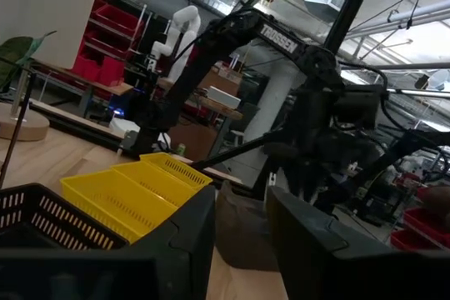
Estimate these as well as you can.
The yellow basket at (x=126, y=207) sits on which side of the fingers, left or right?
left

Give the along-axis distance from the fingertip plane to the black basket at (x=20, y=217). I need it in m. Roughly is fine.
about 0.20 m

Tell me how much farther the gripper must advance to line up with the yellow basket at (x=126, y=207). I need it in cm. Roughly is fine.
about 31 cm

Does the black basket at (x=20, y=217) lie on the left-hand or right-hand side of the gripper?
left

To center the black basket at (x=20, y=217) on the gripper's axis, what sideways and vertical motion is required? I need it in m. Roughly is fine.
left: 0.27 m, down: 0.14 m

